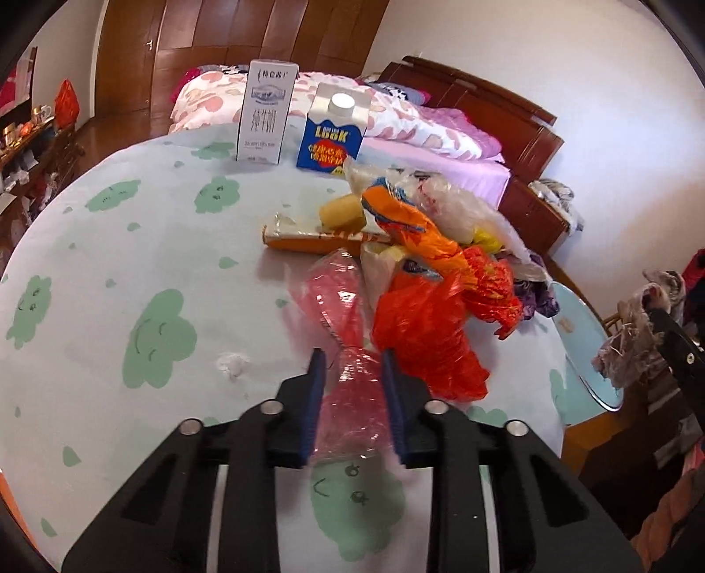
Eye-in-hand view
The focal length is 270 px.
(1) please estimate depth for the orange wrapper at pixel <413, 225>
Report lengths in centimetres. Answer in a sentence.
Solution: The depth of the orange wrapper at pixel <413, 225> is 15.9 centimeters.
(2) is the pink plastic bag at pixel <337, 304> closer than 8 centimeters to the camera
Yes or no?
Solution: no
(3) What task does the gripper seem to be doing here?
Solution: It seems to be picking up plastic bags from the cluttered table.
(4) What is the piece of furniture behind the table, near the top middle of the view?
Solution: It's a bed with patterned bedding.
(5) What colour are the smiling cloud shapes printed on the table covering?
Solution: They are green.
